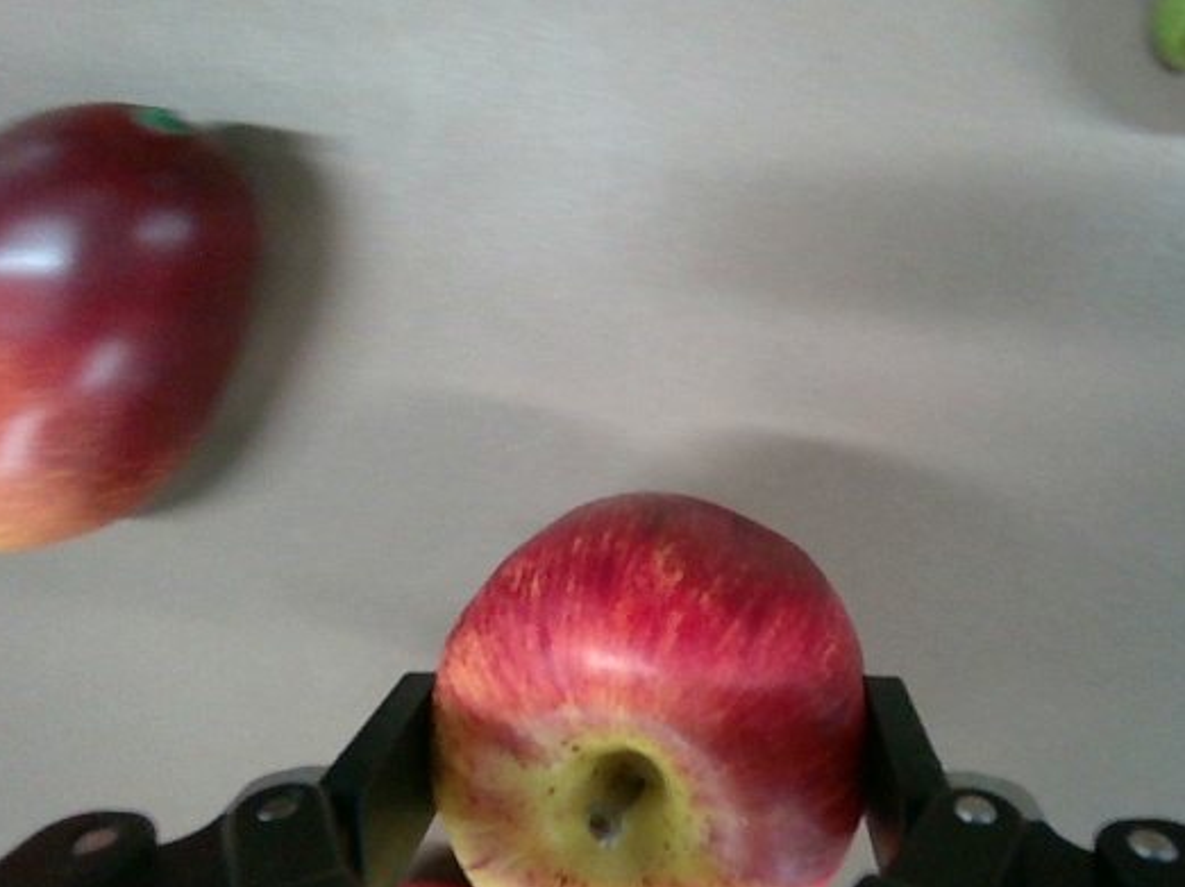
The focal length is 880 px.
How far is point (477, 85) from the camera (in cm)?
20.5
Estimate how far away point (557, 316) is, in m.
0.216
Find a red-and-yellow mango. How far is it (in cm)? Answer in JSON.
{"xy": [101, 318], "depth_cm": 17.7}
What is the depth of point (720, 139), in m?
0.202
